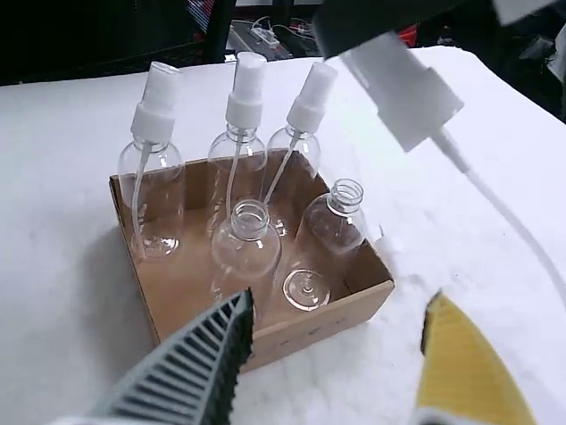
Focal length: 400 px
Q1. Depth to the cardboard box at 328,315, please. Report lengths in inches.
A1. Approximately 10.5 in.

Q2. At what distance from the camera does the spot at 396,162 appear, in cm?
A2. I'd estimate 46.7 cm.

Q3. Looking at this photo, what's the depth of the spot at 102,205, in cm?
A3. Looks like 35.7 cm.

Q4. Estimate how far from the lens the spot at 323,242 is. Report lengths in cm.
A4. Depth: 26.2 cm.

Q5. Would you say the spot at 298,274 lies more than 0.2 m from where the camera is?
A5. Yes.

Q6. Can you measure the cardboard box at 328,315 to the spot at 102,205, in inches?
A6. 8.8 in

